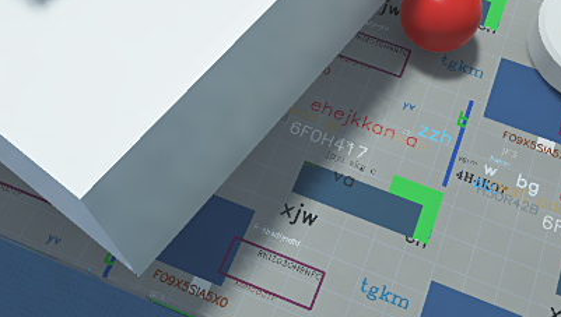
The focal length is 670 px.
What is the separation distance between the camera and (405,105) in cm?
56.4

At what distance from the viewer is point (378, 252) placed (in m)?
0.513

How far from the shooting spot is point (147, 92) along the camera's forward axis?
563mm

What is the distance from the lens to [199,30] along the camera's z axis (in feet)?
1.932

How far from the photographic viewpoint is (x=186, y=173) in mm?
454

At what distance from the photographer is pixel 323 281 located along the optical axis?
50.4 cm
